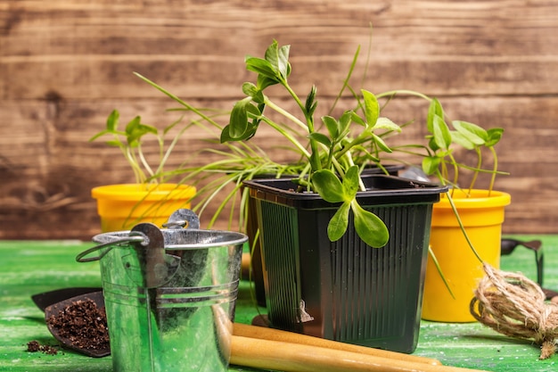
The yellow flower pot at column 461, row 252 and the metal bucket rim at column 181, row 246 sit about 20 centimetres from each other.
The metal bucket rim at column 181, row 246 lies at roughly 49 centimetres from the camera.
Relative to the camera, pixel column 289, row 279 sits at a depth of 57 centimetres.
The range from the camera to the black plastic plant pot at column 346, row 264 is 55 centimetres.
